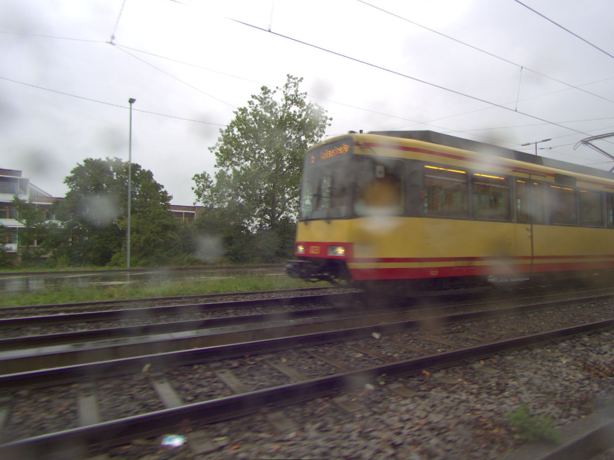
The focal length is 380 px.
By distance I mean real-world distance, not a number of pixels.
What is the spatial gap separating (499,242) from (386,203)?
3631mm

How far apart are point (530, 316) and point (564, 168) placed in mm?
6111

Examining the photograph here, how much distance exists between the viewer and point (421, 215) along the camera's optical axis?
8.25 m

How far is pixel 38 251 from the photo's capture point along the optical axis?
2816cm

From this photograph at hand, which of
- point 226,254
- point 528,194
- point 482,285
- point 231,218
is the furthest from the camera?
point 231,218

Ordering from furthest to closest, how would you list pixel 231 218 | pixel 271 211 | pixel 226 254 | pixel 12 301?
pixel 231 218
pixel 271 211
pixel 226 254
pixel 12 301

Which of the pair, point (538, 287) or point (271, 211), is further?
point (271, 211)

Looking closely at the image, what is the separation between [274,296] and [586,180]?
10.7 metres

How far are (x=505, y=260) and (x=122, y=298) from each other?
919 centimetres

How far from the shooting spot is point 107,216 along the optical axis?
37.1 m

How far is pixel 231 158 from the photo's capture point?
27.4m

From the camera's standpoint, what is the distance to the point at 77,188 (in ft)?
111

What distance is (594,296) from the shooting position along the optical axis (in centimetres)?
980

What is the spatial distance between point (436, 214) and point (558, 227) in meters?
5.31

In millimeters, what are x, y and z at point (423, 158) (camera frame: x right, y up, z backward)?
(2529, 1496, -8332)

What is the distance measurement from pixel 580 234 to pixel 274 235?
1995cm

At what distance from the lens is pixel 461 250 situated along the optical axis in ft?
28.8

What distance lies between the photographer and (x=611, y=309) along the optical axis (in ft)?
27.5

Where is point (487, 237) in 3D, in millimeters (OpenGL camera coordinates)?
(4352, -170, -9351)

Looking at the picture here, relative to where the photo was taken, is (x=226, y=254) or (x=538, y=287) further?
(x=226, y=254)

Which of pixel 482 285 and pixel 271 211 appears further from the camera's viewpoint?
pixel 271 211

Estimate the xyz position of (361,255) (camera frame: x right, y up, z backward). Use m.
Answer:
(1.19, -0.53, -8.36)

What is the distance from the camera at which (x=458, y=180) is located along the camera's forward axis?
899cm
